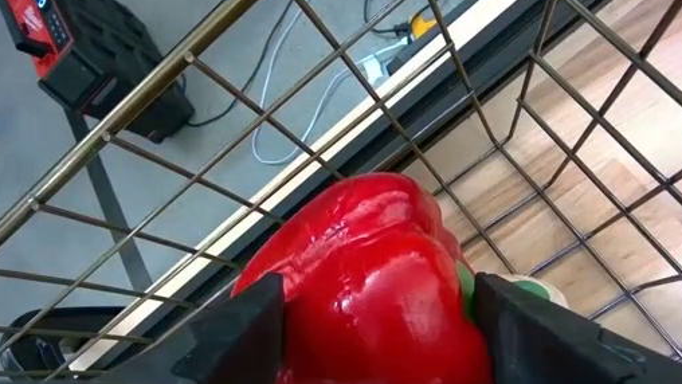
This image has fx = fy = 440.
**Question:** I wonder if pixel column 345, row 86 is further away from the camera than pixel column 198, row 322. Yes or no?
**Answer:** yes

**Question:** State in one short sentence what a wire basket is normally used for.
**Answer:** It is normally used for holding or carrying items.

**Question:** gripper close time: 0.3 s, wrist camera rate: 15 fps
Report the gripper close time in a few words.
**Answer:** 0.3 seconds

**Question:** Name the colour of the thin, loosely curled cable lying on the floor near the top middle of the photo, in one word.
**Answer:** White

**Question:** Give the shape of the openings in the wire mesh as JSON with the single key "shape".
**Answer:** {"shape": "quadrilateral"}

**Question:** Checking: how far is the glossy red toy bell pepper located at column 371, row 305 from my camera right now?
**Answer:** 0.090 m

